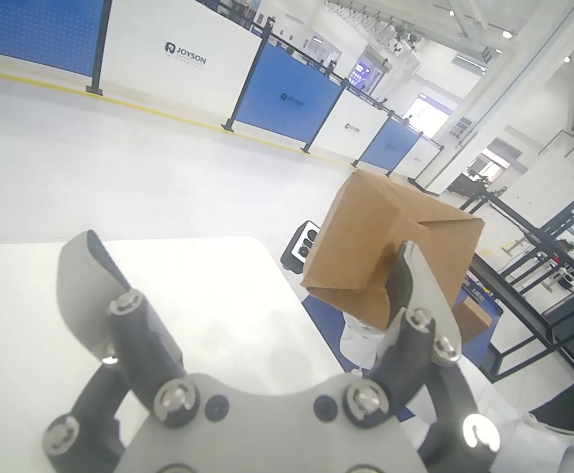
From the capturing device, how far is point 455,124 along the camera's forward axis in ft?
17.983

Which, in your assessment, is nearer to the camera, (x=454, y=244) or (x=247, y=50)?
(x=454, y=244)

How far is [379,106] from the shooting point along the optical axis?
13.510 feet

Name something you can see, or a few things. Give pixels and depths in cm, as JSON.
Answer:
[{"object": "carton", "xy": [371, 233], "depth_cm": 14.4}]

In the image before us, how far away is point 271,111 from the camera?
330.8 cm

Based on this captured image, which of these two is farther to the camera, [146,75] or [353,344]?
[146,75]

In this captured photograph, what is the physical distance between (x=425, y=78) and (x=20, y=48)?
7375 mm

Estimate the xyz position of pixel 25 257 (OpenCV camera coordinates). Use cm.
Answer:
(-45.2, 3.8, 40.2)

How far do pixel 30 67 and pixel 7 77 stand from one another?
0.710 feet

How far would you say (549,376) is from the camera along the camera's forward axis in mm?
2831

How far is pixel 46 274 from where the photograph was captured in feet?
1.325

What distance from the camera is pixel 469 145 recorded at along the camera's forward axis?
5.291 m

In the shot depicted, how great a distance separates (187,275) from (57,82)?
2.773m

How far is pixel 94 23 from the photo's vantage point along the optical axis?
1888 millimetres

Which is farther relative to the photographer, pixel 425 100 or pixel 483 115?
pixel 425 100

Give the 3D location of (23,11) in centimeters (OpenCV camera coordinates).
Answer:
(-201.6, -172.9, 159.6)

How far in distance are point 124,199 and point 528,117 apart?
28.024 ft

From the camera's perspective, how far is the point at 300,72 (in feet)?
10.121
